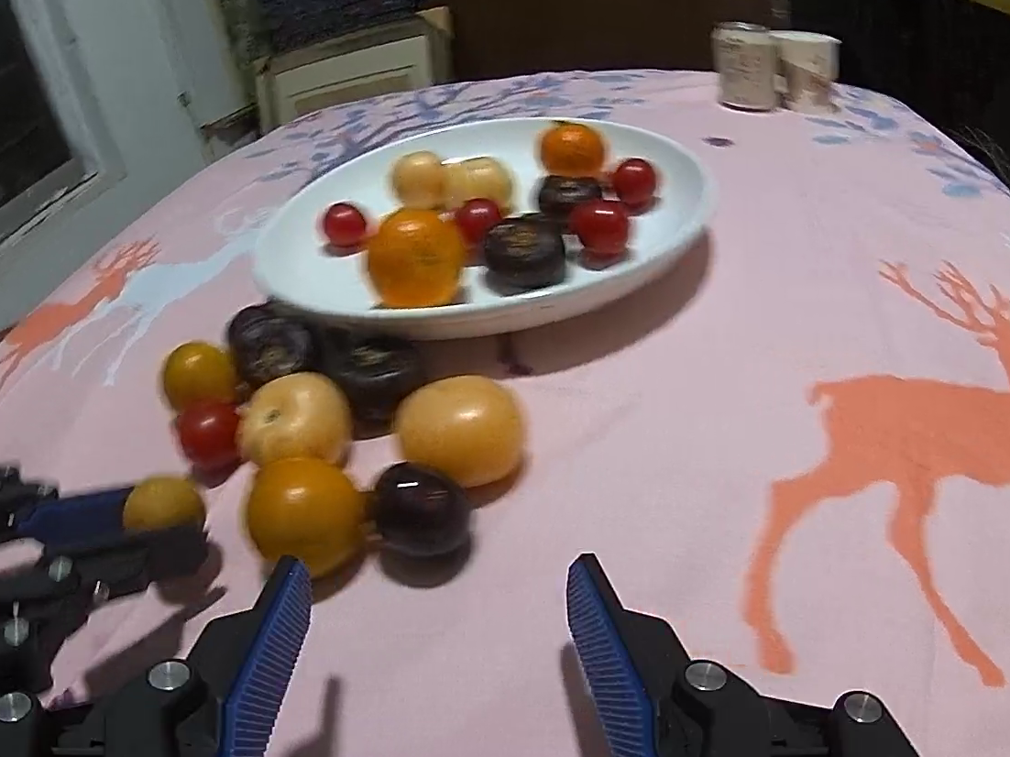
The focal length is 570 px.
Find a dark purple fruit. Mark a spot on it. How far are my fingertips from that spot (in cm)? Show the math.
Where the fingertips would meet: pixel (446, 579), depth ≈ 12.9 cm
Dark purple fruit: pixel (419, 509), depth ≈ 15.4 cm
Ahead = object depth - fingertip depth = 15.4 - 12.9 = 2.5 cm
Right of the fingertips ≈ -0.7 cm
Down from the fingertips ≈ -1.3 cm
Straight-line distance = sqrt(ahead^2 + right^2 + down^2) = sqrt(2.5^2 + (-0.7)^2 + (-1.3)^2) = 2.9 cm
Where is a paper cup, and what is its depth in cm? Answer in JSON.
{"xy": [806, 53], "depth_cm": 37.5}
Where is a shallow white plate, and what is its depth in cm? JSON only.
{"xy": [297, 272], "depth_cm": 30.4}
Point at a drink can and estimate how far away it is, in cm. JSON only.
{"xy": [745, 53], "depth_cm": 40.1}
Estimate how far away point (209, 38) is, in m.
1.330
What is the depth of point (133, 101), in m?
1.205
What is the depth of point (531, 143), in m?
0.370
